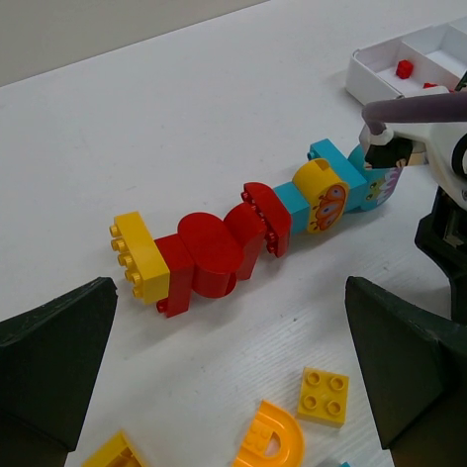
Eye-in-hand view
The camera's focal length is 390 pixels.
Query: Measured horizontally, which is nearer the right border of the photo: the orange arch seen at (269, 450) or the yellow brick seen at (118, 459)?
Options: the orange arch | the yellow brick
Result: the orange arch
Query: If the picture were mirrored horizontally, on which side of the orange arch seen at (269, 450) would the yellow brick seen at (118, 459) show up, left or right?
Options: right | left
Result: right
